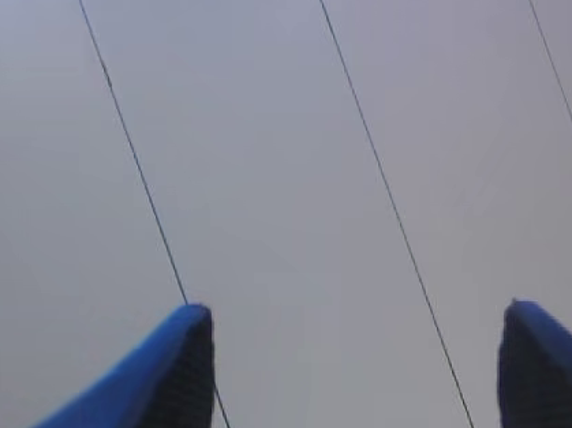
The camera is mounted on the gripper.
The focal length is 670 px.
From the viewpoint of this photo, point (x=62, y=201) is 1.10 metres away.
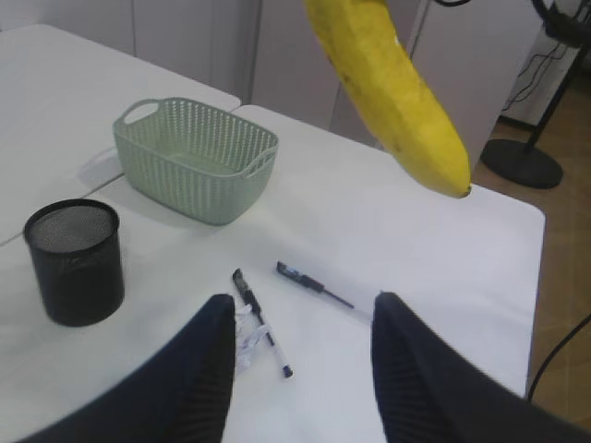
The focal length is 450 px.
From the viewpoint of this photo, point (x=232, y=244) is 0.59 metres away.
